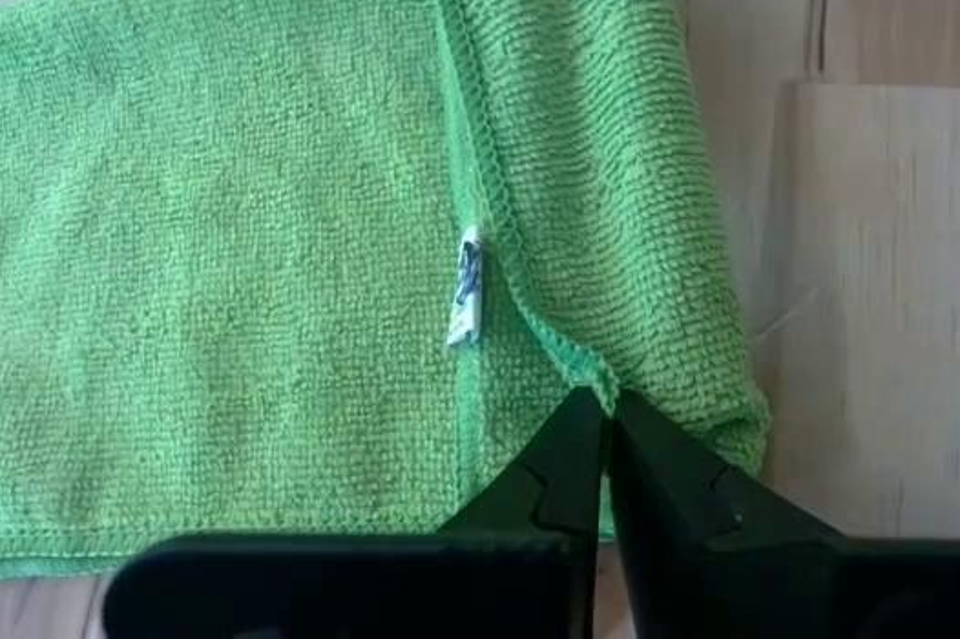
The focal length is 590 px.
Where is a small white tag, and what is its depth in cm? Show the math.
Location: (468, 298)
Edge pixels: (463, 341), (474, 227)
Size in the image = sqrt((474 - 463)^2 + (341 - 227)^2) = 115 px
Real size ≈ 2.3 cm
Depth = focal length * real size / size in the image = 590 * 2.3 / 115 = 11.8 cm
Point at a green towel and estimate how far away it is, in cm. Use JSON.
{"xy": [252, 139], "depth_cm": 13.9}
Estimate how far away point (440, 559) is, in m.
0.034
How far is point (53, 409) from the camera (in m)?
0.135
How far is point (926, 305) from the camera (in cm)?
10.4
